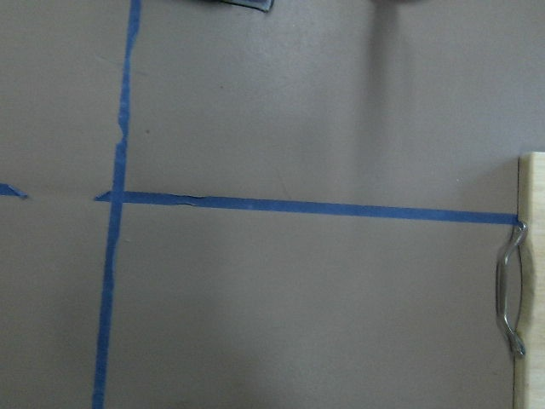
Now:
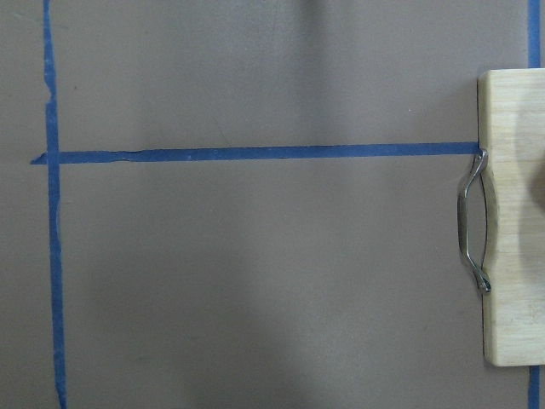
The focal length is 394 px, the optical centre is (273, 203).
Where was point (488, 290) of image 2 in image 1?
[522, 353]
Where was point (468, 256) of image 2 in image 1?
[505, 319]
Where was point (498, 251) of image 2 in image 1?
[534, 318]
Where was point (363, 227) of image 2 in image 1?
[408, 286]
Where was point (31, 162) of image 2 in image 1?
[94, 198]
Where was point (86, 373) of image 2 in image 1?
out of view
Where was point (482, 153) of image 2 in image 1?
[522, 226]
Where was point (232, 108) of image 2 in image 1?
[295, 164]
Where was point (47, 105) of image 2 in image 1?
[117, 145]
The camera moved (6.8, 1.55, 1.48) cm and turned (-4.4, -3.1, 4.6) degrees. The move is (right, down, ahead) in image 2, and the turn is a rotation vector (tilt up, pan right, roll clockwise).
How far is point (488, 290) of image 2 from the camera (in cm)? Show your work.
Match in image 1: (522, 353)
Lens distortion: small
Corrected for the turn = (522, 353) rotated by (4.4, 3.1, -4.6) degrees = (557, 303)
Parallax in x = 557 − 488 = 69 px
Pixels from centre = 557 − 273 = 284 px
Depth = (focal length × move right − pixels from centre × move ahead) ÷ parallax = (394 × 6.8 − 284 × 1.48) ÷ 69 = (2679.2 − 420.32) ÷ 69 = 2258.88 ÷ 69 = 32.7 cm
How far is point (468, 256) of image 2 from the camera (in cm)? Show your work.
Match in image 1: (505, 319)
Lens distortion: small
Corrected for the turn = (505, 319) rotated by (4.4, 3.1, -4.6) degrees = (538, 270)
Parallax in x = 538 − 468 = 70 px
Pixels from centre = 538 − 273 = 265 px
Depth = (focal length × move right − pixels from centre × move ahead) ÷ parallax = (394 × 6.8 − 265 × 1.48) ÷ 70 = (2679.2 − 392.2) ÷ 70 = 2287 ÷ 70 = 32.7 cm
